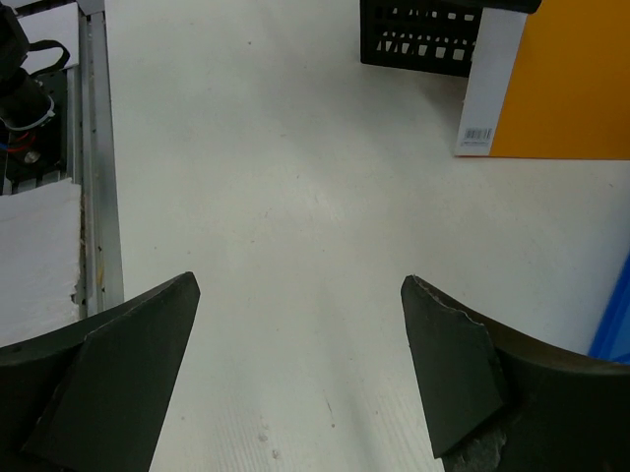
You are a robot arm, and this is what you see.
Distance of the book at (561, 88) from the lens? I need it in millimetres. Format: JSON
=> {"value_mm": 349}
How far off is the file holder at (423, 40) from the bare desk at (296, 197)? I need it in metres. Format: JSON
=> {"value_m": 0.247}
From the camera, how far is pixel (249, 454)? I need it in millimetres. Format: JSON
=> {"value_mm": 291}
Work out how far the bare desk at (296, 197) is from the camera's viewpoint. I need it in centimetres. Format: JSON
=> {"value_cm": 40.8}
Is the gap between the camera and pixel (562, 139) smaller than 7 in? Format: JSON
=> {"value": false}
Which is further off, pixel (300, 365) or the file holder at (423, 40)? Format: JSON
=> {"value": "file holder at (423, 40)"}
